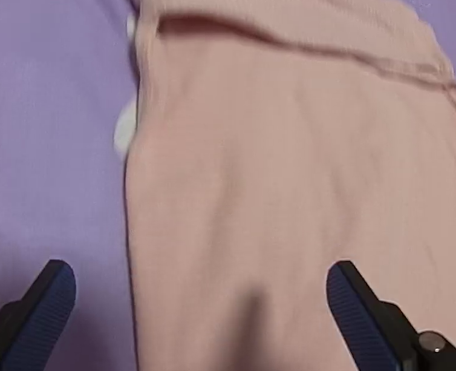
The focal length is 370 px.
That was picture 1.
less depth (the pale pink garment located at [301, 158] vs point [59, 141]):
point [59, 141]
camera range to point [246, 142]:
20.1 cm
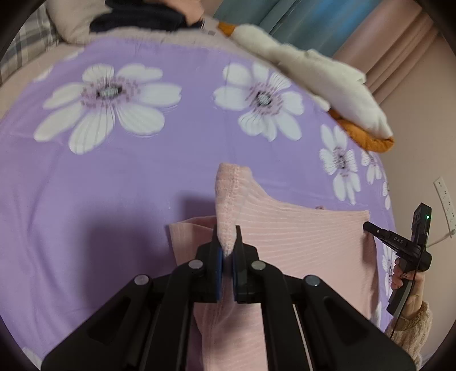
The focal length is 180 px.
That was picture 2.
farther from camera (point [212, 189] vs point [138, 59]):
point [138, 59]
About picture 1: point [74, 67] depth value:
18.5 cm
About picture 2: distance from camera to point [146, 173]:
17.6 cm
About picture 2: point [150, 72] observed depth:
27.4 cm
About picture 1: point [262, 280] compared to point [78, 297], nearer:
point [78, 297]
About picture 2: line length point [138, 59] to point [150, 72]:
6.7 cm
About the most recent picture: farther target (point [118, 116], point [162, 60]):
point [162, 60]
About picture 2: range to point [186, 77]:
30.9 cm
